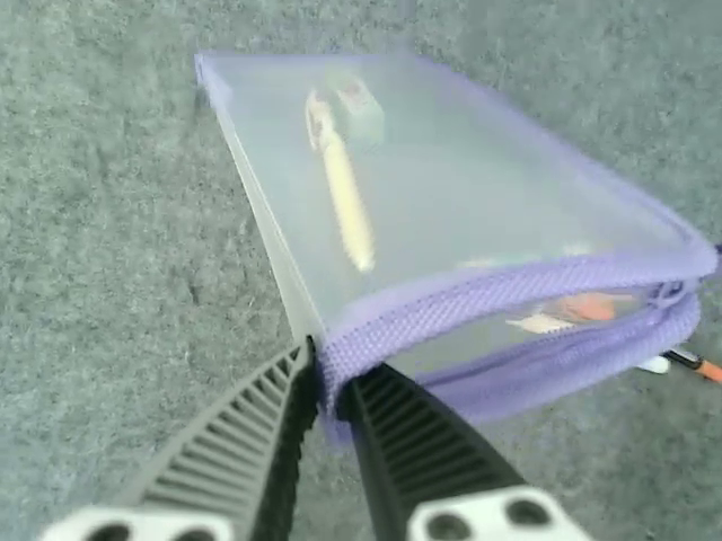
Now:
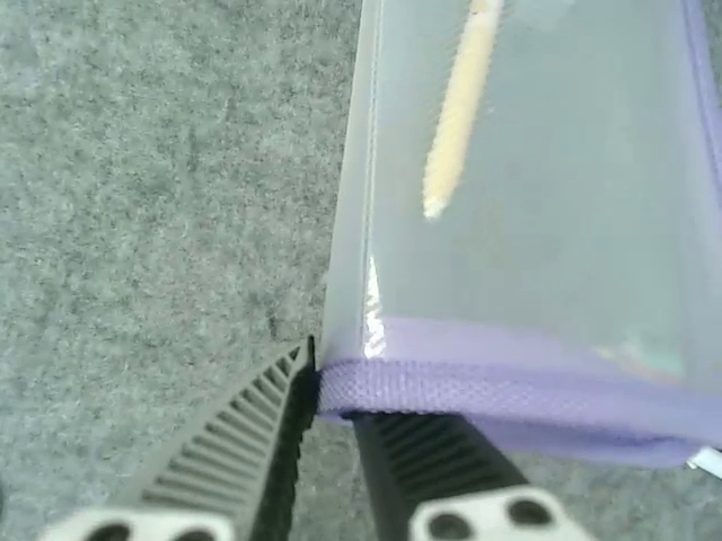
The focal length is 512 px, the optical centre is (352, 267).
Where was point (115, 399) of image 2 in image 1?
[68, 382]
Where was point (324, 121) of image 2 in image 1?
[199, 123]
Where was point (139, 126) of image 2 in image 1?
[55, 150]
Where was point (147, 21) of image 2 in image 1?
[51, 71]
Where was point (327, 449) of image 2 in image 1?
hidden
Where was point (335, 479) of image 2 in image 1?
hidden
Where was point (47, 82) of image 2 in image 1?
out of view
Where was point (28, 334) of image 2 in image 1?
out of view
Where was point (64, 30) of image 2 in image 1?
out of view
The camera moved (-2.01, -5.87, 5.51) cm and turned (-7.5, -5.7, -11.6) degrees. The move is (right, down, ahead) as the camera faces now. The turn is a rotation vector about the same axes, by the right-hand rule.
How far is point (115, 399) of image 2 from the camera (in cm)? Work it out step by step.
Same point in image 1: (68, 382)
Lens distortion: small
With the camera's turn undone = (68, 382) rotated by (7.5, 5.7, 11.6) degrees = (125, 259)
Disparity in y = 259 − 399 = -140 px
Pixels from centre = 259 − 267 = -8 px
Depth = (focal length × move down − pixels from centre × move ahead) / disparity = (512 × (-5.87) − (-8) × 5.51) / (-140) = (-3005.44 − (-44.08)) / (-140) = -2961.36 / (-140) = 21.2 cm
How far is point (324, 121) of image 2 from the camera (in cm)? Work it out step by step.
Same point in image 1: (199, 123)
Lens distortion: small
With the camera's turn undone = (199, 123) rotated by (7.5, 5.7, 11.6) degrees = (286, 28)
Disparity in y = 28 − 121 = -93 px
Pixels from centre = 28 − 267 = -239 px
Depth = (focal length × move down − pixels from centre × move ahead) / disparity = (512 × (-5.87) − (-239) × 5.51) / (-93) = (-3005.44 − (-1316.89)) / (-93) = -1688.55 / (-93) = 18.2 cm
